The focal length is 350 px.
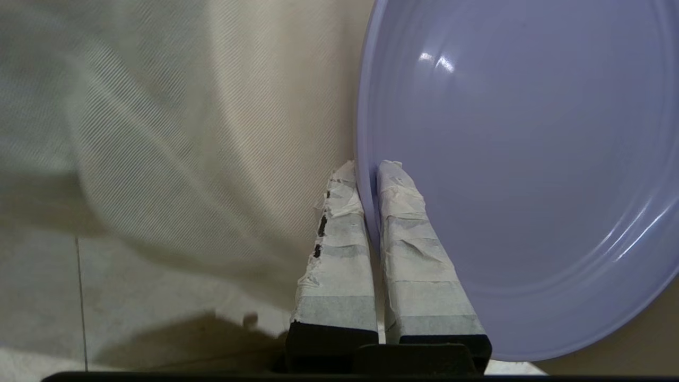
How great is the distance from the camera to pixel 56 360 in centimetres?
52.9

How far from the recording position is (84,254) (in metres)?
0.525

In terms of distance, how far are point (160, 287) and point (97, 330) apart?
111mm

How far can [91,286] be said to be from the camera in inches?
20.97

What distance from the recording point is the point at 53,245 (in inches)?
20.13

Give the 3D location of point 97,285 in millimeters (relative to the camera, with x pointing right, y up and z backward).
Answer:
(-381, -138, -535)

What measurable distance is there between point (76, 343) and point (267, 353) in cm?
29.9

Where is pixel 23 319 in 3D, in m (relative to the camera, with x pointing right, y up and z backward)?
(-0.473, -0.182, -0.511)

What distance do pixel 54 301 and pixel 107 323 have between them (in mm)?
80

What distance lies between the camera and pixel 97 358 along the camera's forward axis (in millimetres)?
545

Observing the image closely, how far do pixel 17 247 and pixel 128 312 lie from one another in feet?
0.586

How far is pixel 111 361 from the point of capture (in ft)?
1.814

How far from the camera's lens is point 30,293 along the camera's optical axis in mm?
509

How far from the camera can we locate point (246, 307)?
61.0 cm

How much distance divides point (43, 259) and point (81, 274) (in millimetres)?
55

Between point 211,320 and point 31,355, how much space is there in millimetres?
256

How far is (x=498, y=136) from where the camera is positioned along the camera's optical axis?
16.6 cm

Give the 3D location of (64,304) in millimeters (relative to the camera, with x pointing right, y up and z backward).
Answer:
(-424, -165, -524)
